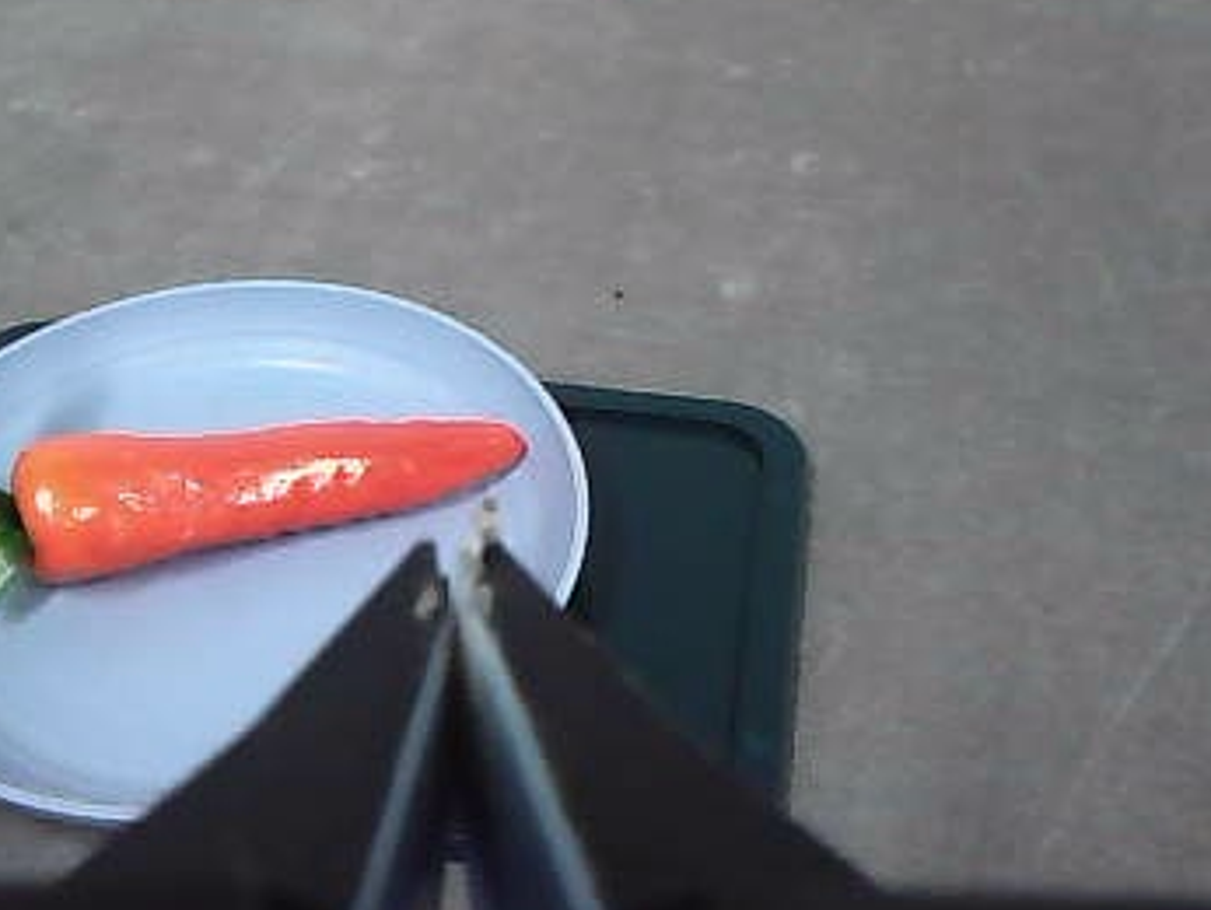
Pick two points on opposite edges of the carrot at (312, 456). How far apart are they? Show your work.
Physical size ≈ 12.9 cm
Endpoints: (21, 519), (480, 420)
Apparent size = √((480 - 21)² + (519 - 420)²) = 470 px
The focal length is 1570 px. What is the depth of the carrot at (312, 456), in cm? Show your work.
Distance = focal length × physical size / apparent size = 1570 × 12.9 / 470 = 43.1 cm
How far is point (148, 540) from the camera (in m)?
0.415
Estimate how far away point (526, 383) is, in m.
0.460
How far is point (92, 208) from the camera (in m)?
0.603
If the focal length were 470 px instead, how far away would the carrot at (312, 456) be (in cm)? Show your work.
Distance = focal length × physical size / apparent size = 470 × 12.9 / 470 = 12.9 cm
